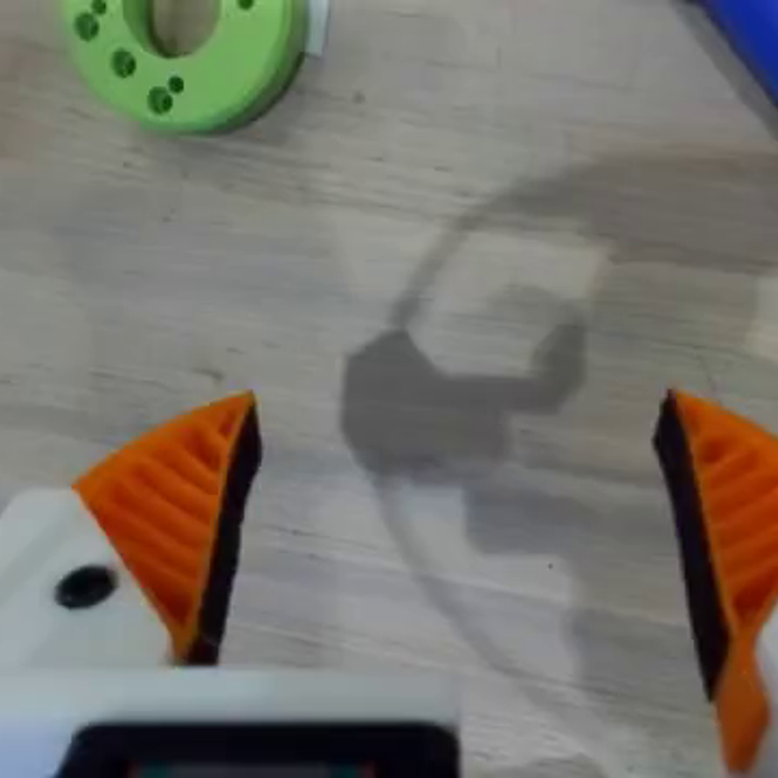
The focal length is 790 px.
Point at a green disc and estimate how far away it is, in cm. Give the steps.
Pixel: (197, 94)
Edge pixels: (78, 65), (297, 65)
Apparent size = 297 - 78 = 219 px
Real size ≈ 8.2 cm
Distance = focal length * real size / apparent size = 790 * 8.2 / 219 = 29.6 cm
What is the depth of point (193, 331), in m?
0.33
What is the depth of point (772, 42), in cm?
25.5
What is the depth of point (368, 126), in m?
0.31
